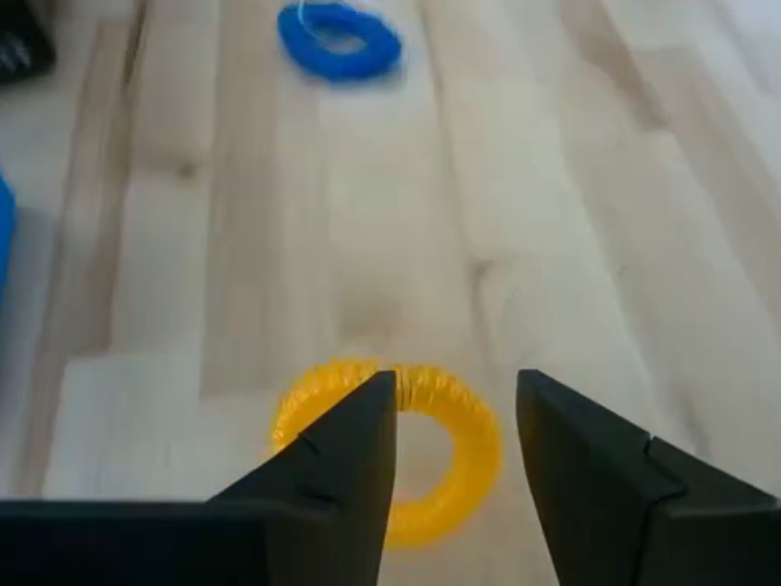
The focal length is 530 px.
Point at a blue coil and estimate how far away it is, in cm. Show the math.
Location: (339, 38)
Endpoints: (281, 40), (400, 44)
Apparent size = √((400 - 281)² + (44 - 40)²) = 119 px
Actual size ≈ 5.2 cm
Depth = focal length × actual size / apparent size = 530 × 5.2 / 119 = 23.2 cm
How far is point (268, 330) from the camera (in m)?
0.168
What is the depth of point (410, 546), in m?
0.135
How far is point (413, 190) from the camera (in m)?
0.192
